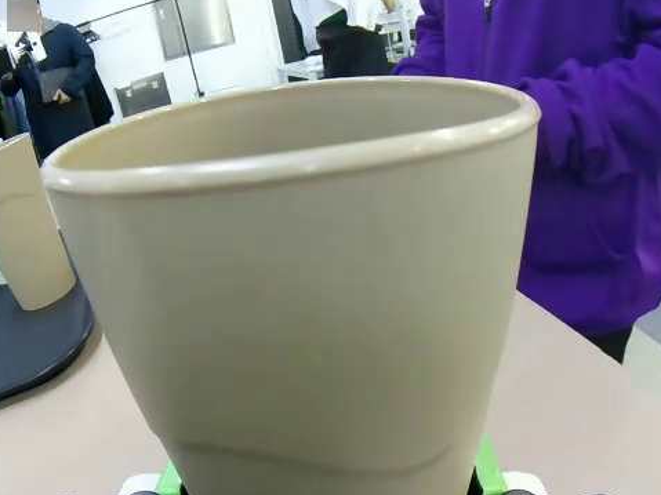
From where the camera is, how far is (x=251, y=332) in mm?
62

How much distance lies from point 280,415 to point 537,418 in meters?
0.196

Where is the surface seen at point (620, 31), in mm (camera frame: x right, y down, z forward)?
(294, -229, 420)

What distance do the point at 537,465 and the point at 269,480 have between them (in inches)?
6.61

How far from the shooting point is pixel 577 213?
49.0 centimetres

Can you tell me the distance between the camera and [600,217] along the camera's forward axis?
48.0cm

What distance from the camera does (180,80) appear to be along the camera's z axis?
381.6 centimetres

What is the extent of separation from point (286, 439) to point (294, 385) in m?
0.012

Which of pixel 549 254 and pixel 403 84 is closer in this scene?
pixel 403 84

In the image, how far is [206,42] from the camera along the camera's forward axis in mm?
3782

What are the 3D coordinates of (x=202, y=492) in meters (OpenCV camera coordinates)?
(-0.025, 0.048, 0.087)

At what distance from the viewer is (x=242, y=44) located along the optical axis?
12.852ft

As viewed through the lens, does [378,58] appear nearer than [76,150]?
No

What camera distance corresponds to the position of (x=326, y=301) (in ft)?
0.197

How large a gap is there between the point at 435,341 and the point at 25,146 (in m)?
0.441

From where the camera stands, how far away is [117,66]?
11.720 feet

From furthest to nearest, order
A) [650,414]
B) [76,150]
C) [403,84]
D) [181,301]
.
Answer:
[650,414] → [403,84] → [76,150] → [181,301]

